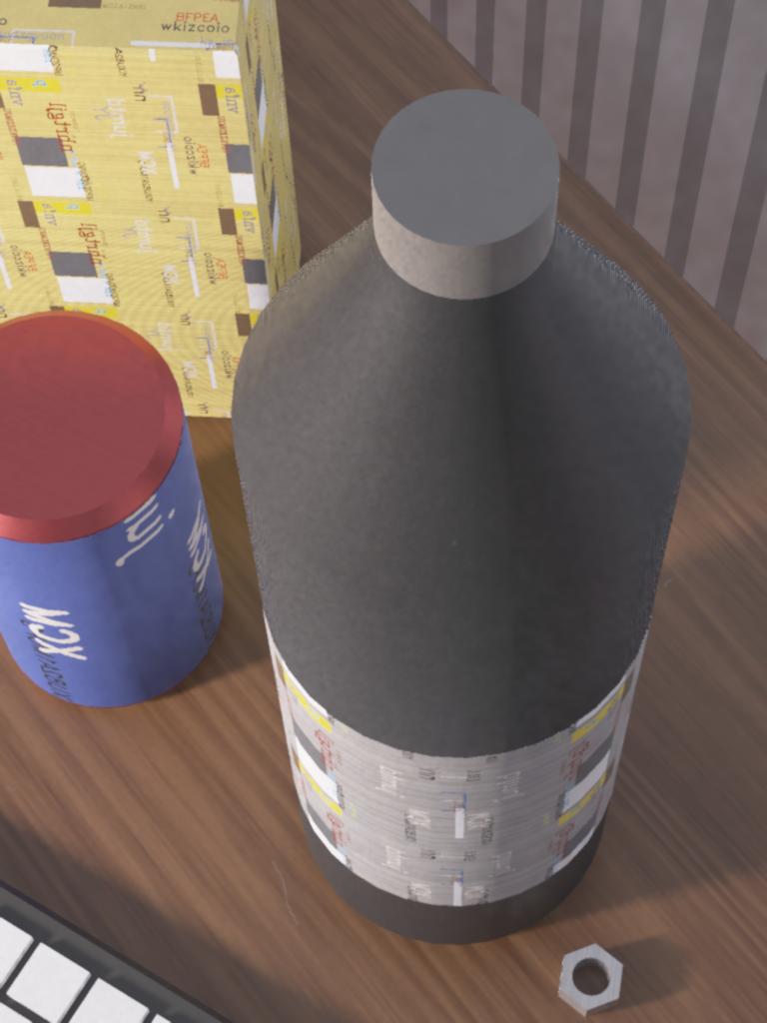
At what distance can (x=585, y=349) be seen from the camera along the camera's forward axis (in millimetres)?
378

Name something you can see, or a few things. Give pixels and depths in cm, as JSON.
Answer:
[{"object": "can", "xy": [100, 513], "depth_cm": 53.4}, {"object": "bottle", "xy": [458, 524], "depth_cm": 38.6}]

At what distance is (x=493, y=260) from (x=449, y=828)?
20.2cm

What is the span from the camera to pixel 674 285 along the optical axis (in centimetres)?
69.9

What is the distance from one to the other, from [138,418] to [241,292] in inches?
3.24

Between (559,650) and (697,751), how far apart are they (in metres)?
0.217

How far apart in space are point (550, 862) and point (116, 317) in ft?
0.659

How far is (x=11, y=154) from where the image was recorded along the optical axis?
55.9cm

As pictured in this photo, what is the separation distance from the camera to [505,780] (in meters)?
0.485

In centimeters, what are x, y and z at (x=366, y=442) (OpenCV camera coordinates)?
(-0.3, -1.2, 38.2)

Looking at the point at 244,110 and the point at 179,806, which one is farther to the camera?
the point at 179,806

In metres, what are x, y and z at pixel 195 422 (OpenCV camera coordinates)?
(-0.059, -0.028, 0.682)

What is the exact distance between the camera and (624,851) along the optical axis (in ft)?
2.028

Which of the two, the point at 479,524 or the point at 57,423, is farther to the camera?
the point at 57,423

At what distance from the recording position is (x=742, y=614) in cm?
64.9

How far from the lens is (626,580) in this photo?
0.417 m

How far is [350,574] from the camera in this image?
0.399m

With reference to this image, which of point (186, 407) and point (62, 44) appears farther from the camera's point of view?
point (186, 407)
